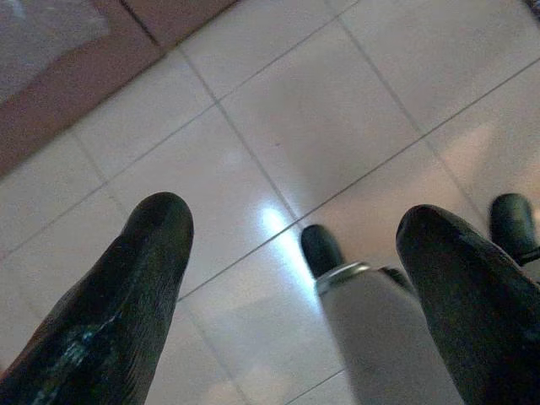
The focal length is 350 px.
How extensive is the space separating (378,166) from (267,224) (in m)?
0.244

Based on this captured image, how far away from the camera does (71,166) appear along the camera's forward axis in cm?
73.4

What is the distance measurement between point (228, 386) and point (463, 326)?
719mm

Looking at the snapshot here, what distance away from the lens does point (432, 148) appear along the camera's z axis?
2.114 feet

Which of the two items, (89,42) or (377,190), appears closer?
(89,42)

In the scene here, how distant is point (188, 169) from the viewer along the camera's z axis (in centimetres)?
70.1

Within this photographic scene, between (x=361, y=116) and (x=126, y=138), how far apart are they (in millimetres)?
487

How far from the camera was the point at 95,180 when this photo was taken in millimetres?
727

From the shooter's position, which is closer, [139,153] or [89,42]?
[89,42]

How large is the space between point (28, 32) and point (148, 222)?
542 mm

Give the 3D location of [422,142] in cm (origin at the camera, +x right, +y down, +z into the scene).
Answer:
(29.2, -11.9, 64.6)

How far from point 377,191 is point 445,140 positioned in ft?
0.528

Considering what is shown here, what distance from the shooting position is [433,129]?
2.107 ft

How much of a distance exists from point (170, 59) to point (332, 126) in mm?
361

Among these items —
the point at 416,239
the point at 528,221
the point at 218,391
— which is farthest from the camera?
the point at 218,391

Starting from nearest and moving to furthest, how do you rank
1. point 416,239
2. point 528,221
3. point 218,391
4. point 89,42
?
point 416,239, point 89,42, point 528,221, point 218,391

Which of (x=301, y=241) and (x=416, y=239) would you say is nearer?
(x=416, y=239)

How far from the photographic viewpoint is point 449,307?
0.254 ft

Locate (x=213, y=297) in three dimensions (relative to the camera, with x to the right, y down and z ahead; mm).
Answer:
(-116, 190, 692)

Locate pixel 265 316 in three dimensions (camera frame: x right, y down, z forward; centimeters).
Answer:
(-0.9, 22.5, 67.7)

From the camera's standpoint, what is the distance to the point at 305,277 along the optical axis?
0.668m

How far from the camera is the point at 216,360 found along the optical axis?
2.274ft

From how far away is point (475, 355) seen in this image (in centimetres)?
6.8
